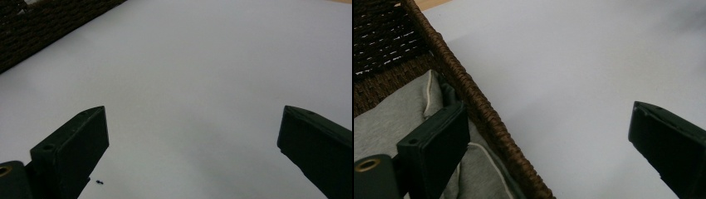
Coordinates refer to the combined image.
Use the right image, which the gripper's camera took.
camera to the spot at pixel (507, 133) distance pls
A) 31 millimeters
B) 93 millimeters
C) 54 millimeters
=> B
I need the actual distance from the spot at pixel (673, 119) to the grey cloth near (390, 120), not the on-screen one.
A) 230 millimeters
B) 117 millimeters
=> A
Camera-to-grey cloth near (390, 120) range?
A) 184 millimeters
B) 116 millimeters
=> A
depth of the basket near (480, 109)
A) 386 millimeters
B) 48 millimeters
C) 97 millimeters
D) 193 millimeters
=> C
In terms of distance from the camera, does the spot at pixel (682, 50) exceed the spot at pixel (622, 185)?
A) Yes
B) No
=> A
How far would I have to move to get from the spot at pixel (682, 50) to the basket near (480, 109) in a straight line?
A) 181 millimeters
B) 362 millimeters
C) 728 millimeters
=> B
